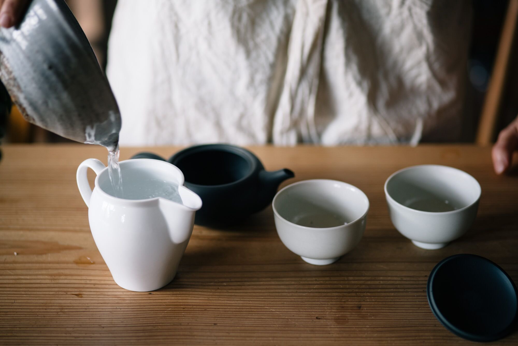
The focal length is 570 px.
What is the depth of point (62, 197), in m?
0.614
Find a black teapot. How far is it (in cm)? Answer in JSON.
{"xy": [224, 181], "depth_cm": 59.1}
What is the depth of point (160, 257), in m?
0.464
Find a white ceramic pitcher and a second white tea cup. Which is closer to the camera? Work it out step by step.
White ceramic pitcher: pixel (138, 224), depth ~ 44.4 cm
Second white tea cup: pixel (320, 218), depth ~ 54.8 cm
Depths: 44.4 < 54.8
Closer: white ceramic pitcher
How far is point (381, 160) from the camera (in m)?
0.683
